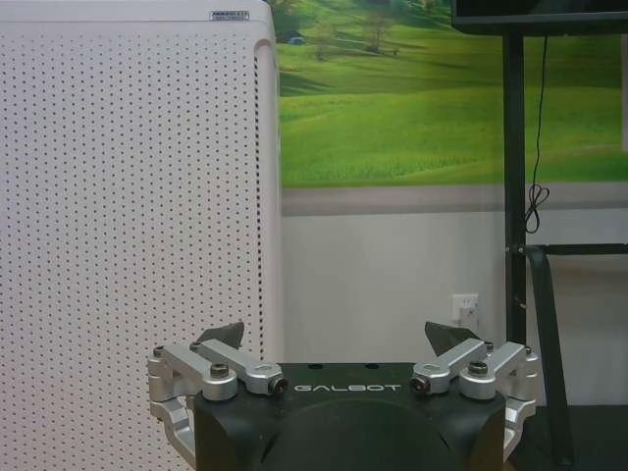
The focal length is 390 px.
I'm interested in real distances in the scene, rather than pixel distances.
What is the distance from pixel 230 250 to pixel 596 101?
1.245 meters

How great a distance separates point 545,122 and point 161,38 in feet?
3.687

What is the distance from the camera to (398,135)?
1.194m

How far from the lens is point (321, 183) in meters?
1.191

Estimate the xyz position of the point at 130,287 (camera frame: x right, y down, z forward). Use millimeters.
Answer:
(-331, 84, 694)

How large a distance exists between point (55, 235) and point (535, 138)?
4.282 ft

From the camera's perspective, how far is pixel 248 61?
69.2cm

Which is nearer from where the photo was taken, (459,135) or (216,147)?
(216,147)

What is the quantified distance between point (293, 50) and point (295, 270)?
0.676m

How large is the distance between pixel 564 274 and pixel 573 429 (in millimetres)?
451

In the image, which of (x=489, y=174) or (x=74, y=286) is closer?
(x=74, y=286)

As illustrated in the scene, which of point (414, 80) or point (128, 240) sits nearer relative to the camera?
point (128, 240)

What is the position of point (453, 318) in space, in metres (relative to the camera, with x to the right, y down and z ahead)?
(0.434, 0.243, 1.203)

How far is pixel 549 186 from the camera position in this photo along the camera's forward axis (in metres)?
1.211

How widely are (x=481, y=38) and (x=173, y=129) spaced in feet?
3.335

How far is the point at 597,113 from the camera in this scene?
1.207m

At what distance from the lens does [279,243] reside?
2.436ft

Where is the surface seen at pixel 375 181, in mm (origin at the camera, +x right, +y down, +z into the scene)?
(187, -184, 1195)

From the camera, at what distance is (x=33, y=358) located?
693 mm

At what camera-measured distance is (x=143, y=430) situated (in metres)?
0.699

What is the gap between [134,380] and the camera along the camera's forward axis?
0.696 m
